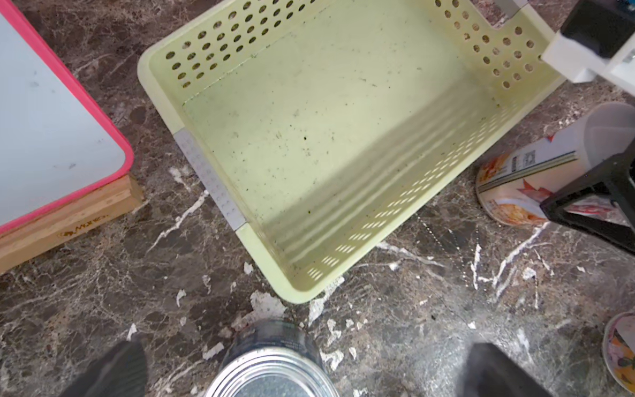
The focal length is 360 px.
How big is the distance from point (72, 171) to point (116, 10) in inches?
7.57

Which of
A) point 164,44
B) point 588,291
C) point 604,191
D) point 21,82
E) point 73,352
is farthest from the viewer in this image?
point 588,291

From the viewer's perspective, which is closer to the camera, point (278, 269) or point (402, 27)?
point (278, 269)

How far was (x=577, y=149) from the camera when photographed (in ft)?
0.783

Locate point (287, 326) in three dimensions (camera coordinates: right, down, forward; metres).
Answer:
(-0.024, 0.091, 0.290)

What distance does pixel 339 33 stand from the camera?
0.363 metres

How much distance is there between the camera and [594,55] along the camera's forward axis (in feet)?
0.635

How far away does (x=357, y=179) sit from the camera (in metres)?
0.346

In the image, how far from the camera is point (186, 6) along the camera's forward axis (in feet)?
1.160

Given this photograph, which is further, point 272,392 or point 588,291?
point 588,291

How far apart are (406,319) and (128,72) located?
341mm

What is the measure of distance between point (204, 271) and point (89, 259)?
9.9 centimetres

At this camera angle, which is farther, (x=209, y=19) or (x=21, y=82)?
(x=209, y=19)

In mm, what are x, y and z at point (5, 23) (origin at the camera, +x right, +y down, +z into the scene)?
(-148, -77, 157)

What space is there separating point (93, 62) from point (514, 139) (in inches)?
16.88

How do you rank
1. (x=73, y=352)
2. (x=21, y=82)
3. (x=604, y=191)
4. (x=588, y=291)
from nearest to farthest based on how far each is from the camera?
1. (x=21, y=82)
2. (x=604, y=191)
3. (x=73, y=352)
4. (x=588, y=291)

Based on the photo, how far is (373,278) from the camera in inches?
13.27

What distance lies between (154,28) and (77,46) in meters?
0.076

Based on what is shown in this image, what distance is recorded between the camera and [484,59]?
35.7 cm

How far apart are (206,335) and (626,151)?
318mm

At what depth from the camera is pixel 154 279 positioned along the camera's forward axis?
1.040 ft

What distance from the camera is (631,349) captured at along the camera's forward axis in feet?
1.068

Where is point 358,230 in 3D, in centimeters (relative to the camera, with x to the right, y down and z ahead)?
(3.6, 2.5, 32.7)
